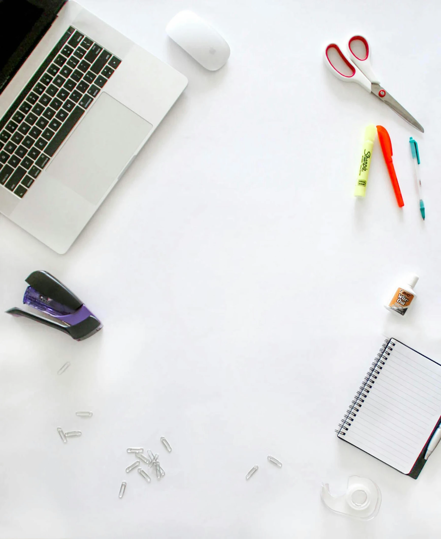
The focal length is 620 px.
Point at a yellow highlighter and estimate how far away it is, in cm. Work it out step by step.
Position in the image: (365, 161)
Opposite edges: (359, 196), (371, 124)
Size in pixels = √((371 − 359)² + (196 − 124)²) = 73 px
True size ≈ 12.2 cm
Distance from the camera = focal length × true size ÷ size in pixels = 620 × 12.2 ÷ 73 = 103.6 cm
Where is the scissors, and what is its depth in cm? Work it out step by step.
Position in the image: (365, 74)
Opposite edges: (334, 43), (421, 131)
Size in pixels = √((421 − 334)² + (131 − 43)²) = 124 px
True size ≈ 20.7 cm
Distance from the camera = focal length × true size ÷ size in pixels = 620 × 20.7 ÷ 124 = 103.5 cm
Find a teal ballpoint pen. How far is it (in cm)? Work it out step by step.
Position in the image: (417, 173)
Opposite edges: (411, 137), (424, 218)
Size in pixels = √((424 − 411)² + (218 − 137)²) = 82 px
True size ≈ 13.7 cm
Distance from the camera = focal length × true size ÷ size in pixels = 620 × 13.7 ÷ 82 = 103.6 cm
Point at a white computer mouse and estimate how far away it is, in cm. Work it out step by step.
Position in the image: (198, 40)
Opposite edges: (173, 17), (224, 62)
Size in pixels = √((224 − 173)² + (62 − 17)²) = 68 px
True size ≈ 11.1 cm
Distance from the camera = focal length × true size ÷ size in pixels = 620 × 11.1 ÷ 68 = 101.2 cm
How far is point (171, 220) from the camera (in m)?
1.06
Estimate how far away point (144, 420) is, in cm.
107.0
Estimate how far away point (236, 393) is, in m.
1.07
